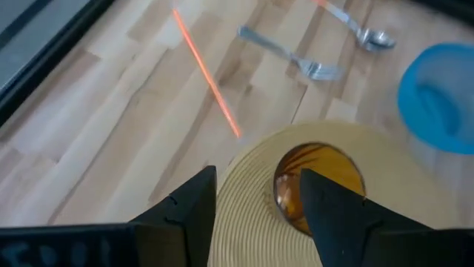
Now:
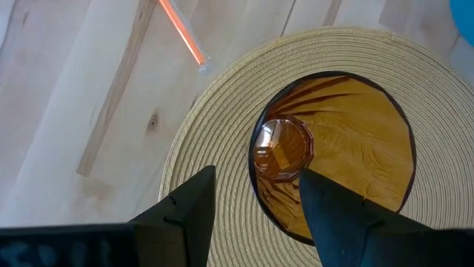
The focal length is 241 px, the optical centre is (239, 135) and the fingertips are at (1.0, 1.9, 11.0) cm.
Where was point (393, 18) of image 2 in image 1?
[364, 117]
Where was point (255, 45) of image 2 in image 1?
[273, 128]
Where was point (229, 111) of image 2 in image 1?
[254, 168]
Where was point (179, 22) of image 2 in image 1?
[228, 111]
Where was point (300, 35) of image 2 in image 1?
[302, 123]
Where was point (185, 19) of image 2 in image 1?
[232, 109]
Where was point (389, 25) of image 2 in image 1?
[361, 121]
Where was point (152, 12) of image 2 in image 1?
[212, 104]
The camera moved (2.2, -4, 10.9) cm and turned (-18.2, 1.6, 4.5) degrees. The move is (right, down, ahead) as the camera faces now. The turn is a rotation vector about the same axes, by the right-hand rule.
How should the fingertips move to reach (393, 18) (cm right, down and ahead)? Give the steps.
In image 1: (364, 117)
Lens distortion: small
Without the rotation = (364, 117) rotated by (18.2, -1.6, -4.5) degrees = (361, 26)
Disparity in x = 361 − 393 = -32 px
Pixels from centre = 361 − 239 = 122 px
Depth = (focal length × move right − pixels from centre × move ahead) ÷ disparity = (241 × 2.2 − 122 × 10.9) ÷ (-32) = (530.2 − 1329.8) ÷ (-32) = -799.6 ÷ (-32) = 25.0 cm
Right of the camera ≈ 16.3 cm
Down from the camera ≈ -12.4 cm
From the fingertips = (right, down, depth) − fingertips = (16.3, -12.4, 25.0) − (1.0, 1.9, 11.0) = (15.3, -14.3, 14.0) cm
Between the fingers? no
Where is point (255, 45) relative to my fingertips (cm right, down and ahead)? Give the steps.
In image 1: (273, 128)
Lens distortion: small
Without the rotation = (273, 128) rotated by (18.2, -1.6, -4.5) degrees = (264, 46)
Disparity in x = 264 − 255 = 9 px, too small to triangulate
Estimated depth ≈ 23.1 cm
Right of the camera = (x − centre x) × depth ÷ focal length = (255 − 239) × 23.1 ÷ 241 = 1.5 cm
Down from the camera = (y − centre y) × depth ÷ focal length = (45 − 135) × 23.1 ÷ 241 = -8.6 cm
From the fingertips = (right, down, depth) − fingertips = (1.5, -8.6, 23.1) − (1.0, 1.9, 11.0) = (0.5, -10.5, 12.1) cm
Between the fingers? no
